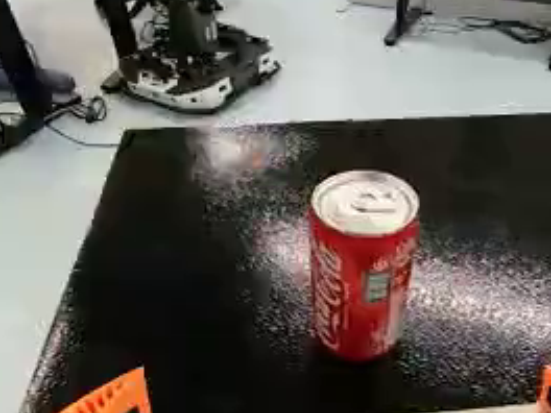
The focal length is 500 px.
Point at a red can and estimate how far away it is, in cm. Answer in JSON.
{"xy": [364, 211], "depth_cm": 25.5}
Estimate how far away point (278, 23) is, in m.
2.951
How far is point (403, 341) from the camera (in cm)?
32.2
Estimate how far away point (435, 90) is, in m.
2.368
